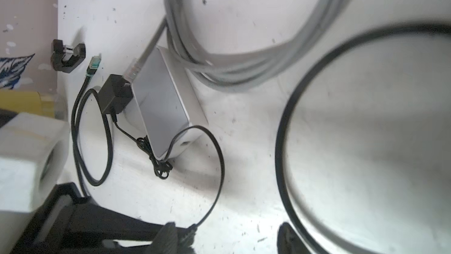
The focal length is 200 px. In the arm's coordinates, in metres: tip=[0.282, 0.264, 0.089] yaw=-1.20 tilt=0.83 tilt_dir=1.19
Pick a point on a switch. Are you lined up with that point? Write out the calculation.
Switch: pixel (164, 100)
Spot straight below the gripper: (283, 194)
Offset right in the picture ≈ -0.119 m
Offset up in the picture ≈ 0.072 m
Picture right, in the arm's axes = (cos(yaw), sin(yaw)) = (cos(-1.20), sin(-1.20)) = (0.362, -0.932)
Picture up, in the arm's axes = (-sin(yaw), cos(yaw)) = (0.932, 0.362)
Move = offset right · picture right + offset up · picture up = -0.119 · (0.362, -0.932) + 0.072 · (0.932, 0.362) = (0.024, 0.137) m
Target = tip + move = (0.282, 0.264) + (0.024, 0.137) = (0.306, 0.401) m
Distance to move = √(0.024² + 0.137²) = 0.139 m
Lined up (within 0.02 m)? 0.139 ≥ 0.02, so no
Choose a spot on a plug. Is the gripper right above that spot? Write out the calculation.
Plug: pixel (95, 64)
Spot straight below the gripper: (283, 194)
Offset right in the picture ≈ -0.344 m
Offset up in the picture ≈ 0.151 m
Picture right, in the arm's axes = (cos(yaw), sin(yaw)) = (cos(-1.20), sin(-1.20)) = (0.362, -0.932)
Picture up, in the arm's axes = (-sin(yaw), cos(yaw)) = (0.932, 0.362)
Move = offset right · picture right + offset up · picture up = -0.344 · (0.362, -0.932) + 0.151 · (0.932, 0.362) = (0.016, 0.375) m
Target = tip + move = (0.282, 0.264) + (0.016, 0.375) = (0.298, 0.639) m
Distance to move = √(0.016² + 0.375²) = 0.375 m
Lined up (within 0.02 m)? 0.375 ≥ 0.02, so no
